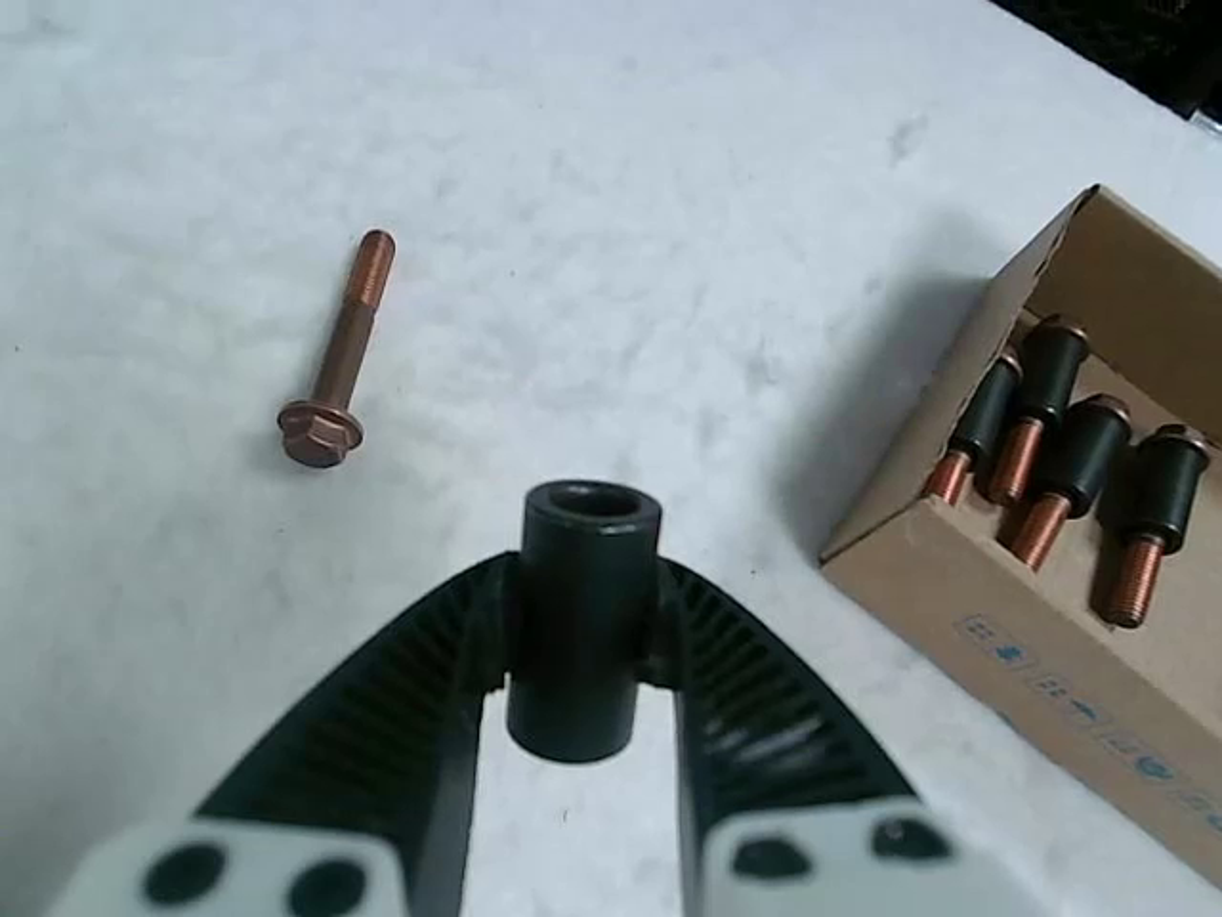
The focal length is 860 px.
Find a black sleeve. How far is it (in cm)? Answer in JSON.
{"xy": [589, 614], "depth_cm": 12.3}
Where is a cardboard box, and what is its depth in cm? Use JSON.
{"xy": [1070, 629], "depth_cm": 19.2}
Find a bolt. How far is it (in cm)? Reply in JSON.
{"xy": [337, 356], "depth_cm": 23.1}
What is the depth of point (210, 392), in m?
0.240
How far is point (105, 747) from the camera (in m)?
0.191
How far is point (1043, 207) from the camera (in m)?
0.341
